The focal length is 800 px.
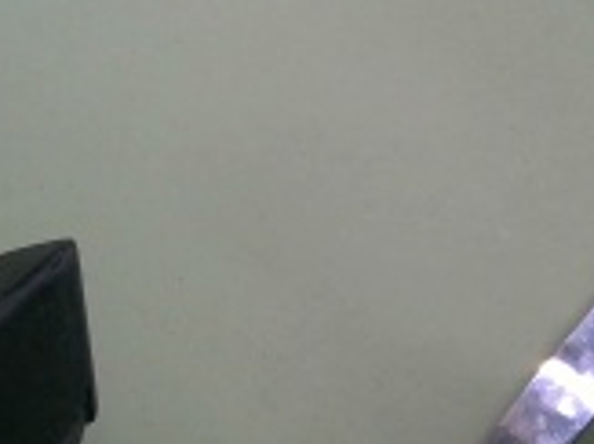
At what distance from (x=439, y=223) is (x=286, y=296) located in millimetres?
39

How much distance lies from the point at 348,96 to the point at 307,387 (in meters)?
0.073

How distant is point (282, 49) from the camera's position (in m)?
0.207

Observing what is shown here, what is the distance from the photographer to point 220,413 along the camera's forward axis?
0.175 metres

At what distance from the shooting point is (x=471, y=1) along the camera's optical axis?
202 mm

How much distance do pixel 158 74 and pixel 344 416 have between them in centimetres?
10.0

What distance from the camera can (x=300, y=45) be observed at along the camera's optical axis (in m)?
0.206

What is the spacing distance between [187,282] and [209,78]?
54mm

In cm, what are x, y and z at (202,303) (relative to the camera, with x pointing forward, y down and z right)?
(18.5, 1.9, -2.1)

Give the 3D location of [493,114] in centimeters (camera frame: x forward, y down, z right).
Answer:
(18.9, -2.6, 4.8)

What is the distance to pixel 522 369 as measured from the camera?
166mm

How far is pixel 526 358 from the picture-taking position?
16.6 cm

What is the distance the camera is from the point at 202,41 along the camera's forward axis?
0.212 m

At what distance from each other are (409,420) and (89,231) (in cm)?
8.9

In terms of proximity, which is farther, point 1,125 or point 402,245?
point 1,125

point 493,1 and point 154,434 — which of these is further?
point 493,1

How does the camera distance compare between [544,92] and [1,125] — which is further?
[1,125]

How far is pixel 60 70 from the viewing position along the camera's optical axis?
217mm

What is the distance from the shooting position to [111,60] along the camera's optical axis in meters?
0.215

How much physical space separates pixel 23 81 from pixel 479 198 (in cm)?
12.2

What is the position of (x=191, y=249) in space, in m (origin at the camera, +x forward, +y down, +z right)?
(0.191, 0.006, -0.024)
